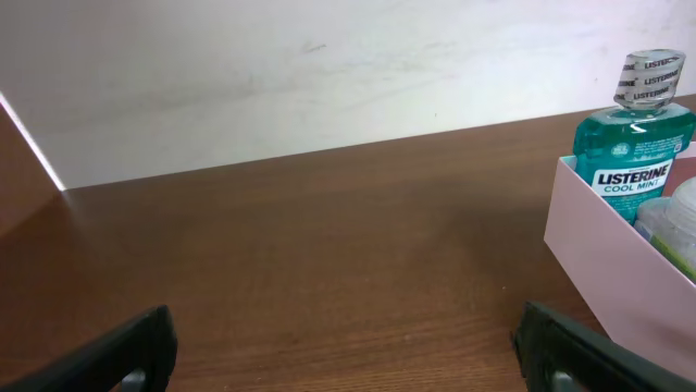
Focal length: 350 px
Tell the distance of the fingers tips to the blue mouthwash bottle at pixel column 632, row 136. Measure in m. 0.268
